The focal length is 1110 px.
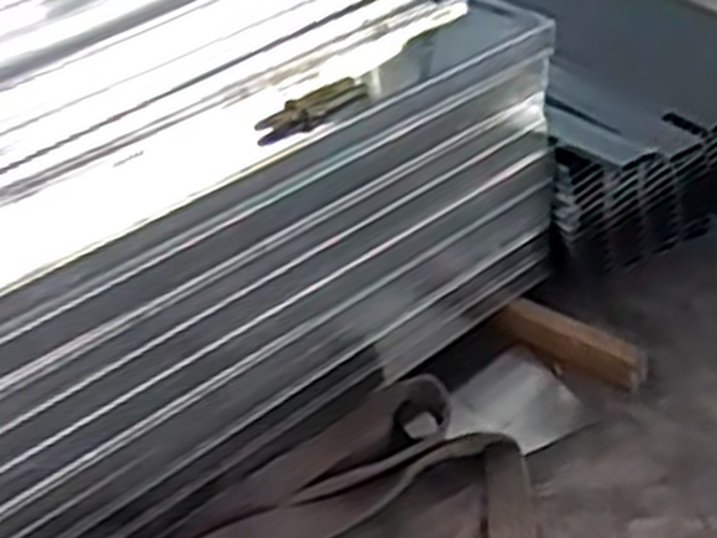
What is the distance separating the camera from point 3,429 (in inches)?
59.13

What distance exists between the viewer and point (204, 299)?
1649 mm

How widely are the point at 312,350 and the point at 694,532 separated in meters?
0.681

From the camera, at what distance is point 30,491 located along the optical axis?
1571 mm

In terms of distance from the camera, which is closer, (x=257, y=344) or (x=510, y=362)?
(x=257, y=344)

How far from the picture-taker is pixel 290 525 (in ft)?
6.053

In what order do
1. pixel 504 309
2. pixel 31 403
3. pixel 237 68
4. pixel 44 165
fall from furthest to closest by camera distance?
pixel 504 309 → pixel 237 68 → pixel 44 165 → pixel 31 403

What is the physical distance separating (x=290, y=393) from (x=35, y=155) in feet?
1.883

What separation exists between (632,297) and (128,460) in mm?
1184

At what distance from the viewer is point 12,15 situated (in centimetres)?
176.1

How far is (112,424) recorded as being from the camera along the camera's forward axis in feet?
5.323

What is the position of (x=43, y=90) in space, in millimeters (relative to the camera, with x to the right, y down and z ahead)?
(-497, -281, 1722)

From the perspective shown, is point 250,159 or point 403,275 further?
point 403,275

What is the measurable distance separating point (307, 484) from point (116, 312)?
0.522 metres

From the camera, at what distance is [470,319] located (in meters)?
2.172

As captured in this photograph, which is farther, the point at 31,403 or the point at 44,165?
the point at 44,165

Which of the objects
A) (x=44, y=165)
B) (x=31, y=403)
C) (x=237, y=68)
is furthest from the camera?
(x=237, y=68)

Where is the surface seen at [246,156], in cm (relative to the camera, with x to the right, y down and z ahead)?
(-17.8, -17.8, 174.4)

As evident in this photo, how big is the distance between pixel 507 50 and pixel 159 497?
943mm

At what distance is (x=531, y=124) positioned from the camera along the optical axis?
201.7cm

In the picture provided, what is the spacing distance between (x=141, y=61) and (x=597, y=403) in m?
1.076

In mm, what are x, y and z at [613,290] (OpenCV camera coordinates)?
(531, 44, 2343)

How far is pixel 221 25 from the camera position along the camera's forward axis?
1922 millimetres
